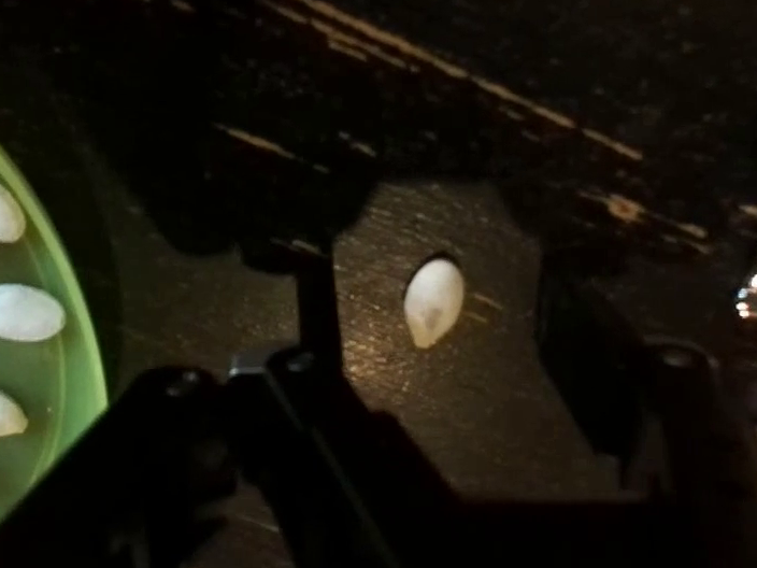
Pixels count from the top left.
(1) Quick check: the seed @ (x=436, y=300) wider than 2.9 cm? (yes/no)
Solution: No.
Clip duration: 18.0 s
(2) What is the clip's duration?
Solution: 18.0 s
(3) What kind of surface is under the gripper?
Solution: A dark, scratched surface, likely wood
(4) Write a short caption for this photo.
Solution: Pale seed between dark gripper jaws
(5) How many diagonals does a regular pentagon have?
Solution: Five
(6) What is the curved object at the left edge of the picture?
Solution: A green dish or plate
